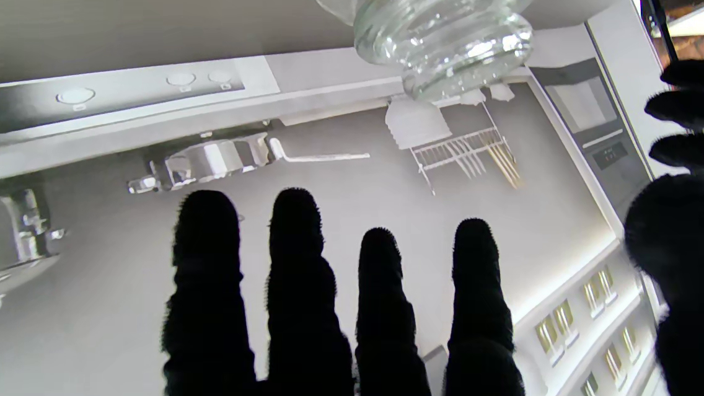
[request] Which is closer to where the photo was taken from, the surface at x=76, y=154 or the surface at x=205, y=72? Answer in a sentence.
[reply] Of the surface at x=76, y=154 and the surface at x=205, y=72, the one in front from the camera's view is the surface at x=76, y=154.
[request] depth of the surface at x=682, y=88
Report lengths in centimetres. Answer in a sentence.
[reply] The distance from the camera to the surface at x=682, y=88 comes out to 19.6 cm.
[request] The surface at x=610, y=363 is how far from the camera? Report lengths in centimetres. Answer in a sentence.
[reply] The surface at x=610, y=363 is at a depth of 55.2 cm.
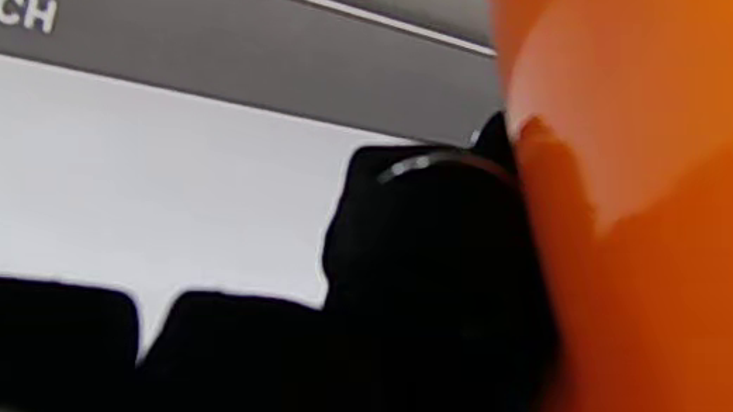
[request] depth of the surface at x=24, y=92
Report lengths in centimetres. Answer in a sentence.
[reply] The distance from the camera to the surface at x=24, y=92 comes out to 25.6 cm.
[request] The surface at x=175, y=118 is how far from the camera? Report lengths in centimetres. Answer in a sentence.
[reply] The surface at x=175, y=118 is at a depth of 29.3 cm.
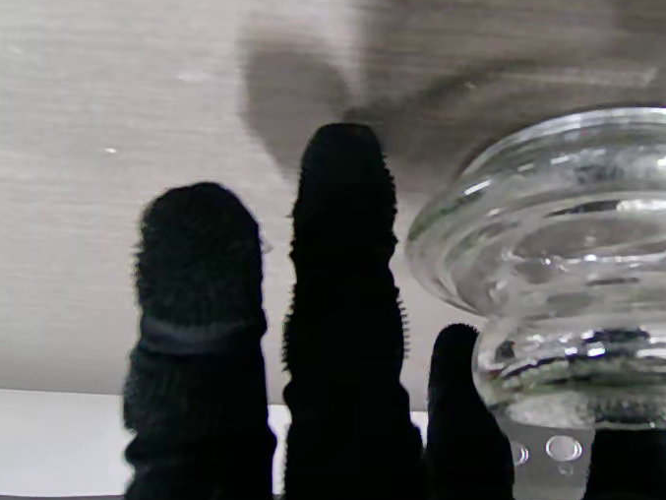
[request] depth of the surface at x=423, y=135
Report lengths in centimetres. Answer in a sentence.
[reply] The distance from the camera to the surface at x=423, y=135 comes out to 10.7 cm.
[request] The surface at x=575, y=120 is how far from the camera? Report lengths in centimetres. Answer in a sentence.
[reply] The surface at x=575, y=120 is at a depth of 8.8 cm.
